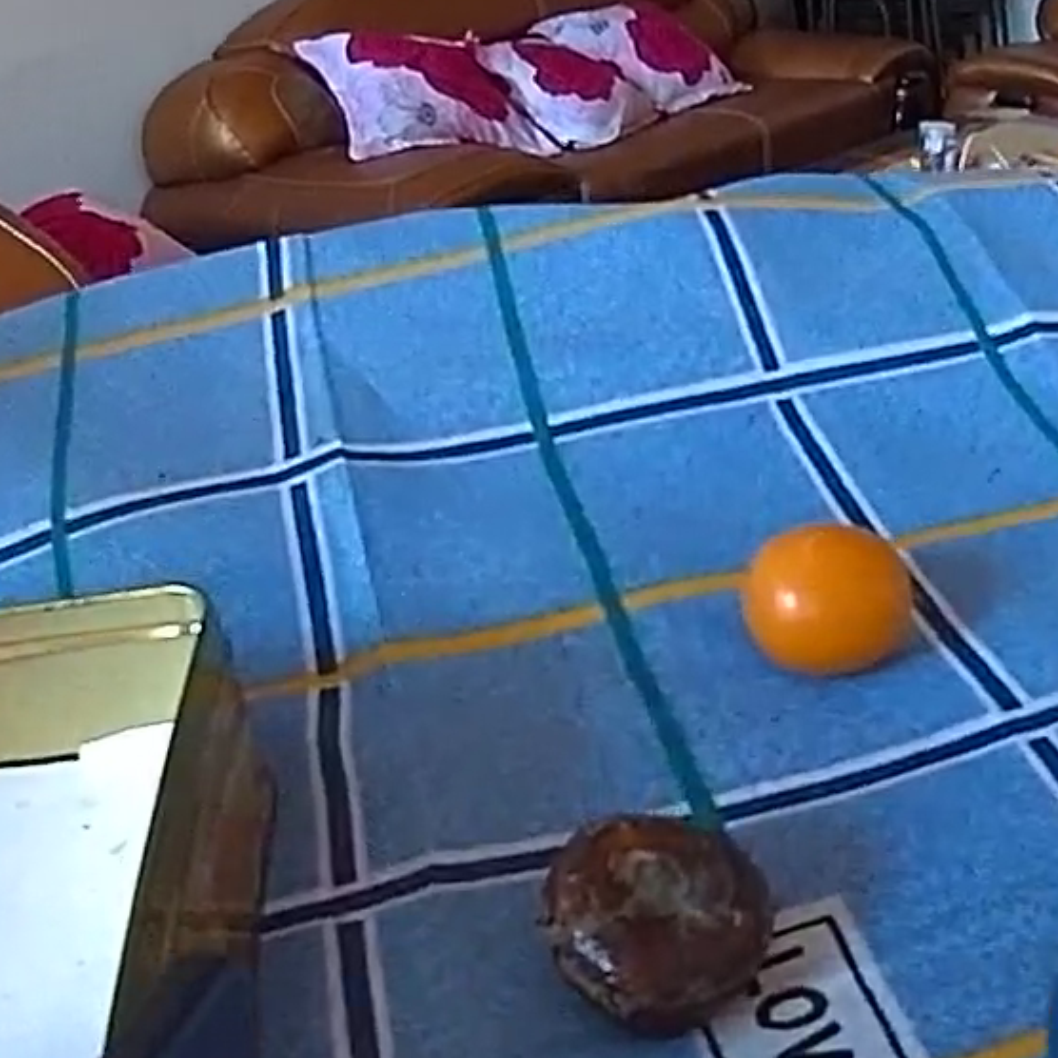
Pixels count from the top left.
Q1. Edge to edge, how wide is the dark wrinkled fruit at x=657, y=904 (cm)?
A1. 4.0 centimeters

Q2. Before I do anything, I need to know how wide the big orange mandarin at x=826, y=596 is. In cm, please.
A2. 4.0 centimeters

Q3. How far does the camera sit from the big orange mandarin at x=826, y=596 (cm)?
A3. 26.6 centimeters

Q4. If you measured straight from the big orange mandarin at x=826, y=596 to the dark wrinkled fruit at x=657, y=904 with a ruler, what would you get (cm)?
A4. 9.7 centimeters

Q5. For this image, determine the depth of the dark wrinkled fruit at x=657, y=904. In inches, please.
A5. 7.8 inches

